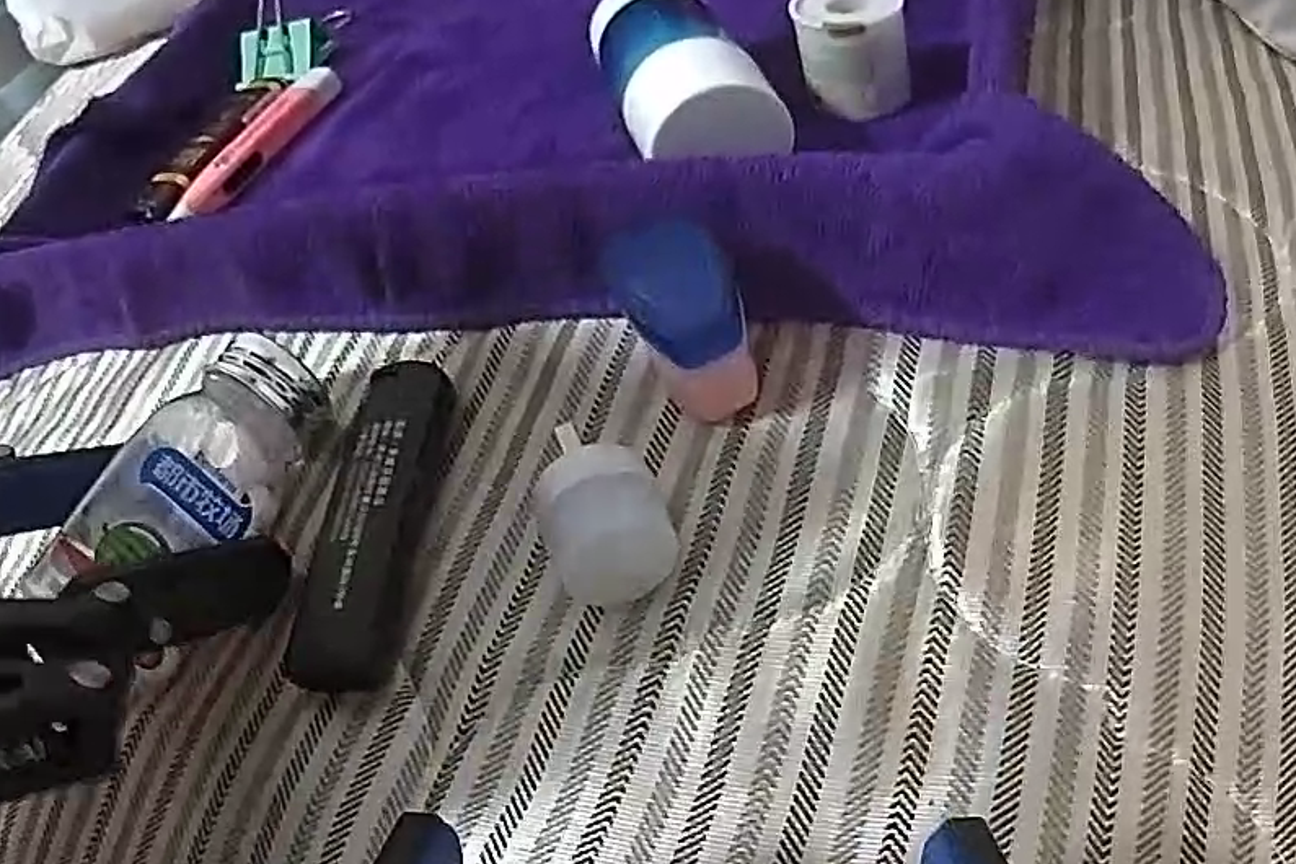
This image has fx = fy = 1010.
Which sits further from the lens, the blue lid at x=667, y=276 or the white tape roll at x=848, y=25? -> The white tape roll.
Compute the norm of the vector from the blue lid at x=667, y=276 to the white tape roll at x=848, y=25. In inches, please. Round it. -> It comes to 4 inches.
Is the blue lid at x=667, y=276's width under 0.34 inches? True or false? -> false
